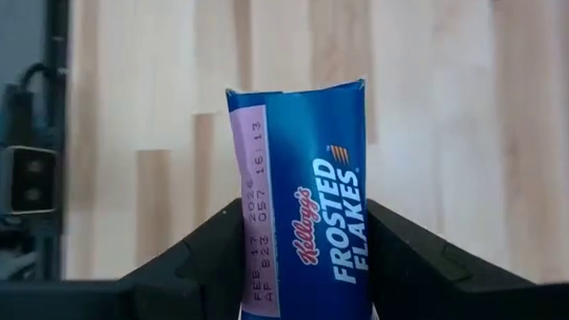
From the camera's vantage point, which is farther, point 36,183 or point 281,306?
point 36,183

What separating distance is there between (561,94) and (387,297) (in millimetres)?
263

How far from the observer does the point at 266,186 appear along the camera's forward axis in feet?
0.29

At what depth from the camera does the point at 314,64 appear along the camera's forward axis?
0.864 feet

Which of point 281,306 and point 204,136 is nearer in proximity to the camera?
point 281,306

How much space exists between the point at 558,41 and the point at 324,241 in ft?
0.93

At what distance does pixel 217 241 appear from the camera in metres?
0.07

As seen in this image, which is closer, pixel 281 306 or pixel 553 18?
pixel 281 306

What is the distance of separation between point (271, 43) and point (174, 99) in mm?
86

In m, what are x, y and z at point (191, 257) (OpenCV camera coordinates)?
(-0.018, 0.019, 0.067)

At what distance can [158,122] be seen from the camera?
26.1 centimetres

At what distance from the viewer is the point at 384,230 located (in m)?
0.09

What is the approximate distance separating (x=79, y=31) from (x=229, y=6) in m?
0.12

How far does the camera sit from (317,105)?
0.09 metres

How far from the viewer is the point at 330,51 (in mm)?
264

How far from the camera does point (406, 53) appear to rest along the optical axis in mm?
263

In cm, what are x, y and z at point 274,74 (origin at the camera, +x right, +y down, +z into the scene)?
(-0.8, -6.6, 26.3)

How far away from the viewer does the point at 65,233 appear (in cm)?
25.3

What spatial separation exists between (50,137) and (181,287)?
25.0 cm

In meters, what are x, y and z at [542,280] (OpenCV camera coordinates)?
(0.180, 0.084, 0.249)
